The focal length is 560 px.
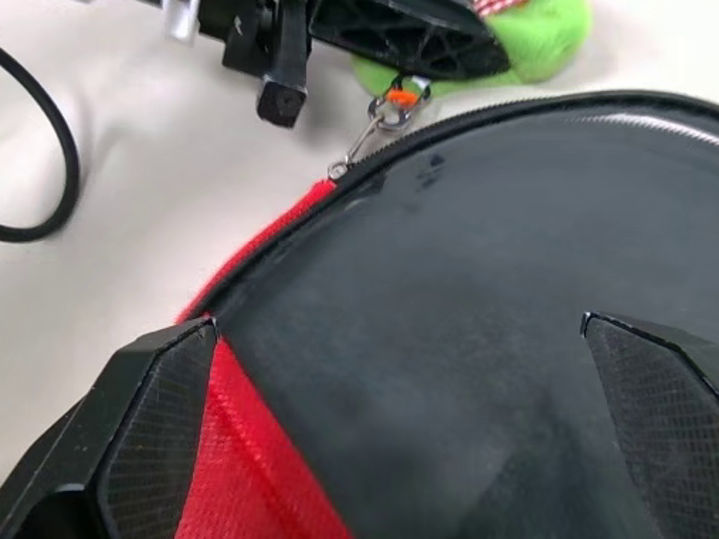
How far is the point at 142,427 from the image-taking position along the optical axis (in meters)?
0.068

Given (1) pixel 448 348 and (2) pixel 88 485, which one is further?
(1) pixel 448 348

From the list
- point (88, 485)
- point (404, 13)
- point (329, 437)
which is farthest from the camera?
point (404, 13)

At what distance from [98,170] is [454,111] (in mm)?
135

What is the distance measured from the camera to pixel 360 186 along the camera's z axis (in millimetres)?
167

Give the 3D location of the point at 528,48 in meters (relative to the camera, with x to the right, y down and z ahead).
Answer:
(0.058, -0.077, 0.198)

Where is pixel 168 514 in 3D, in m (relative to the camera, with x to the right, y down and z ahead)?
(-0.026, 0.034, 0.075)

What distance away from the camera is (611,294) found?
0.153 meters

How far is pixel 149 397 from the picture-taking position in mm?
70

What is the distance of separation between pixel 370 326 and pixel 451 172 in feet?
0.179

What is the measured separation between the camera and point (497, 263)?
158 mm

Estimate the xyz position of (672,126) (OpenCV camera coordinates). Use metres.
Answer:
(0.094, -0.043, 0.171)

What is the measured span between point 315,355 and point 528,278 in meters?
0.062

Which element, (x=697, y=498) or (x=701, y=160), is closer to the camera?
(x=697, y=498)

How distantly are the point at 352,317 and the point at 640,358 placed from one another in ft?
0.255

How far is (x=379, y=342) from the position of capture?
0.482 feet

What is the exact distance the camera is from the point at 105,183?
0.205 meters

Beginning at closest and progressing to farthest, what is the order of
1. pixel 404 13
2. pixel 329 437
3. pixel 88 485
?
pixel 88 485
pixel 329 437
pixel 404 13

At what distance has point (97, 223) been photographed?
197 millimetres

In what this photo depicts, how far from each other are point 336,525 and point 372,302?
58 mm

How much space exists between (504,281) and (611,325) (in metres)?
0.059

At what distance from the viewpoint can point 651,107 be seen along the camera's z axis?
0.173 meters

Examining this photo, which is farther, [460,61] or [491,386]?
[460,61]
